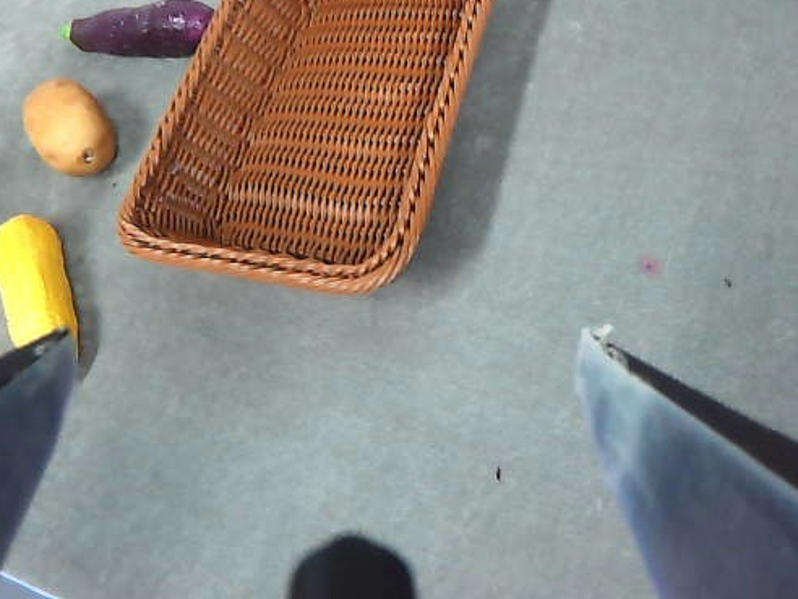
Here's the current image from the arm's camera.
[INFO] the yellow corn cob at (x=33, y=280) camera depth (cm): 48.2
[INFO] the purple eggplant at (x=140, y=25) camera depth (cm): 57.7
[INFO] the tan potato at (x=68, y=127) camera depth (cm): 52.3
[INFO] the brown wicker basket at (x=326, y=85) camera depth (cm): 51.2
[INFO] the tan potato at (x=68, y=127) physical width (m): 0.057
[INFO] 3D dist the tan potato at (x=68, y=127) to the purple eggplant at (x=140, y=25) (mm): 108
